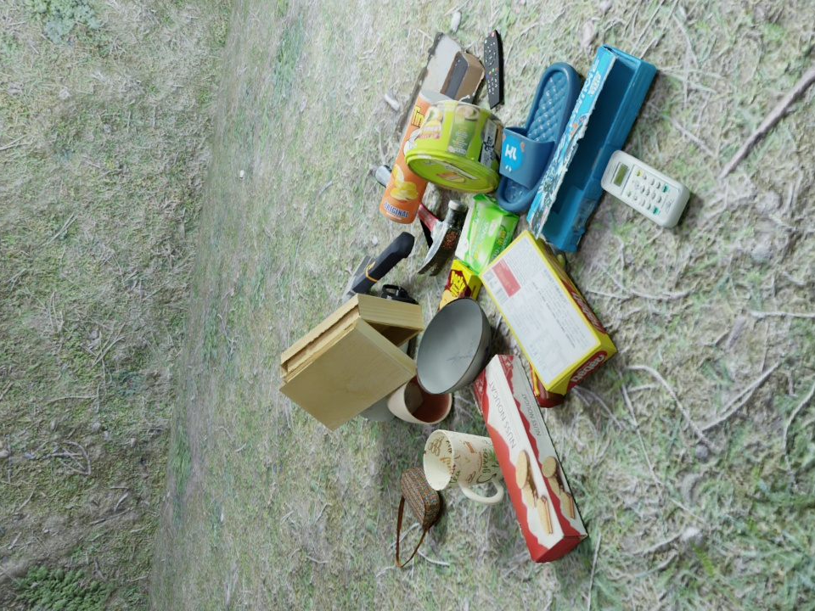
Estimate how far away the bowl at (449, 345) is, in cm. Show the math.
Edges: (453, 300), (453, 392)
Actual size ≈ 13.6 cm
Apparent size = 392 - 300 = 92 px
Focal length ≈ 780 px
Distance = focal length × actual size / apparent size = 780 × 13.6 / 92 = 115.3 cm
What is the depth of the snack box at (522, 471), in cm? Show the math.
Edges: (491, 360), (564, 555)
Actual size ≈ 27.3 cm
Apparent size = √((564 - 491)² + (555 - 360)²) = 208 px
Distance = focal length × actual size / apparent size = 780 × 27.3 / 208 = 102.4 cm
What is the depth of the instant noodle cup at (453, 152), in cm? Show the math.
Edges: (404, 148), (499, 147)
Actual size ≈ 14.1 cm
Apparent size = √((499 - 404)² + (148 - 147)²) = 95 px
Distance = focal length × actual size / apparent size = 780 × 14.1 / 95 = 115.8 cm
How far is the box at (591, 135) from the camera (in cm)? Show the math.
Edges: (629, 54), (549, 241)
Actual size ≈ 25.2 cm
Apparent size = √((629 - 549)² + (241 - 54)²) = 203 px
Distance = focal length × actual size / apparent size = 780 × 25.2 / 203 = 96.8 cm
